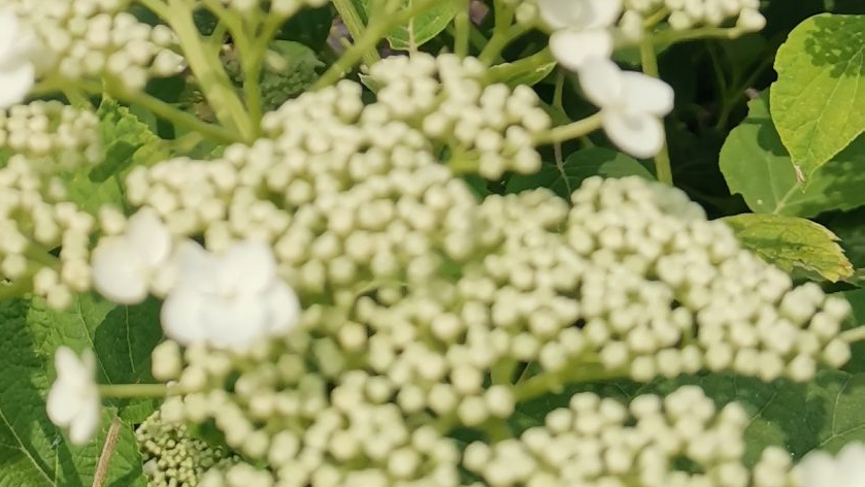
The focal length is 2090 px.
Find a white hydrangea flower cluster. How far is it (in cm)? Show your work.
Pixel: (480, 352)
Endpoints: (153, 426), (839, 299)
Size in pixels = sqrt((839 - 153)**2 + (426 - 299)**2) = 698 px
Actual size ~ 9.3 cm
Depth = focal length * actual size / size in pixels = 2090 * 9.3 / 698 = 27.8 cm
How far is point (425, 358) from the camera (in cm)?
27.0
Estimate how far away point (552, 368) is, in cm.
28.0
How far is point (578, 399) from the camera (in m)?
0.27
